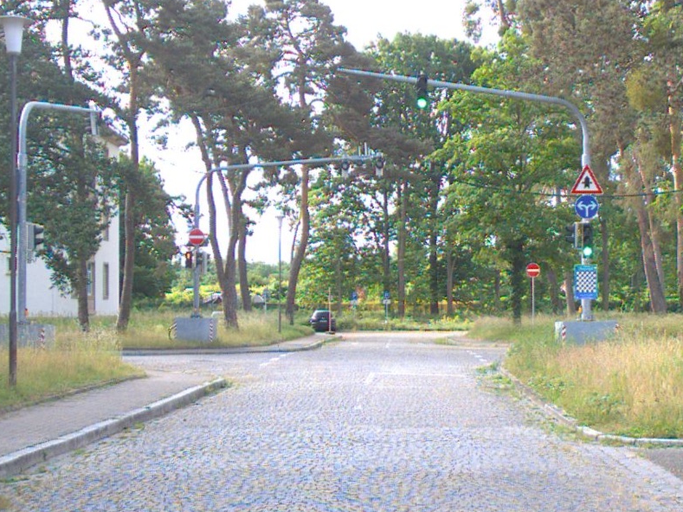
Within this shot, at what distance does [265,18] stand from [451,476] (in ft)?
222

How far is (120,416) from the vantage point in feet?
63.9

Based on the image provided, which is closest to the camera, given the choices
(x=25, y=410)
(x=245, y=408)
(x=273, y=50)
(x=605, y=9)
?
(x=25, y=410)

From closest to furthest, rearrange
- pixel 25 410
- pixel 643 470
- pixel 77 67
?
pixel 643 470
pixel 25 410
pixel 77 67

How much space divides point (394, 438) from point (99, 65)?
3966 cm

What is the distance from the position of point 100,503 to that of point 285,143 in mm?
47268

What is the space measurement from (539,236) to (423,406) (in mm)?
45307

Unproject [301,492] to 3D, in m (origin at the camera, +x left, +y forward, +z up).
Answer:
(0.32, 11.46, -1.85)

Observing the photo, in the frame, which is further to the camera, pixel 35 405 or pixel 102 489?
pixel 35 405

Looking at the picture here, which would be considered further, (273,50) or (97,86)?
(273,50)

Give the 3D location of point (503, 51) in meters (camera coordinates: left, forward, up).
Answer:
(-7.51, 64.72, 9.05)

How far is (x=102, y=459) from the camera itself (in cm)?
1460

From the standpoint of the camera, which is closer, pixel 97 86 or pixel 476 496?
pixel 476 496

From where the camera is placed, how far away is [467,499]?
36.0 feet

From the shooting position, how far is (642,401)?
1746 cm

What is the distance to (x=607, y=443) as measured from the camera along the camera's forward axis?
1666 cm

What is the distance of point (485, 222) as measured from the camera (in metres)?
63.2

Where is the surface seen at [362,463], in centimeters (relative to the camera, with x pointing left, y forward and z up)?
(-20, 1337, -190)

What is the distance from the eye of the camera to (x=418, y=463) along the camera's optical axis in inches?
525

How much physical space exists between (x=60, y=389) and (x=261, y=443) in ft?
26.0

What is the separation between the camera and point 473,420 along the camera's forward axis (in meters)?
19.1

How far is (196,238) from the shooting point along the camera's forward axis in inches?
2094

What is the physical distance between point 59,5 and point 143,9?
3.53 m
